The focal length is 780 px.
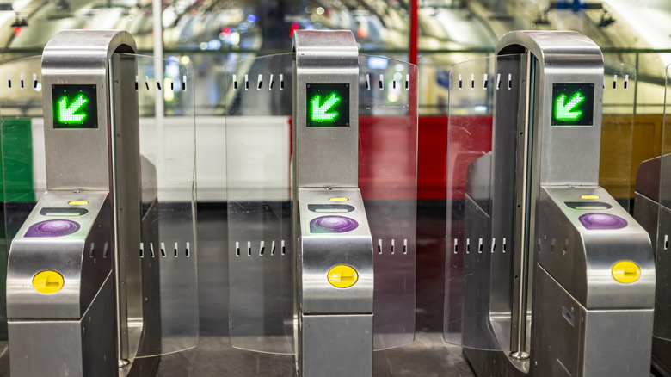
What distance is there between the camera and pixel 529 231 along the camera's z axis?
10.6 feet

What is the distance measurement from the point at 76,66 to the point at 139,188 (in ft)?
2.19

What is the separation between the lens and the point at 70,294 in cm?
250

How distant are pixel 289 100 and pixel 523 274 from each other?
123 centimetres

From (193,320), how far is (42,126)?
108 cm

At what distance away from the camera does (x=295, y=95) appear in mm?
2984

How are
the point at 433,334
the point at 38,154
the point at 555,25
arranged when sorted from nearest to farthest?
the point at 38,154
the point at 433,334
the point at 555,25

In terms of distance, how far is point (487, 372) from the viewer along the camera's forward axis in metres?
3.54

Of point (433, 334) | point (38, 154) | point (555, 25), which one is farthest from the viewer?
point (555, 25)

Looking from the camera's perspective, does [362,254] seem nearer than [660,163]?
Yes

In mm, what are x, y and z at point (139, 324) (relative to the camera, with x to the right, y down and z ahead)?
(-842, 587, 3373)

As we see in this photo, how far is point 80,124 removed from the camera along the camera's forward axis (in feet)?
9.31

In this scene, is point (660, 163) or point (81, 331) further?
point (660, 163)

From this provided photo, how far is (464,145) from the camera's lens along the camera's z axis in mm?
3477

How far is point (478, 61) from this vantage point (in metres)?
3.34

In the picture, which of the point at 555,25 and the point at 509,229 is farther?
the point at 555,25

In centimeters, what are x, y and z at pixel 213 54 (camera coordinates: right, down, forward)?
(-109, -120, 702)

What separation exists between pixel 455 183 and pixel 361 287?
1098 mm

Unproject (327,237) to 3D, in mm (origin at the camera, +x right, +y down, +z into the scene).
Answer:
(-27, 163, 2590)

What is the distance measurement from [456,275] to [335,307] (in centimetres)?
114

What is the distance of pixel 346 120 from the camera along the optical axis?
2.91 metres

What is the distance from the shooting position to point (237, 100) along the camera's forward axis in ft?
10.6

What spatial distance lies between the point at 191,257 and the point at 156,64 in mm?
846
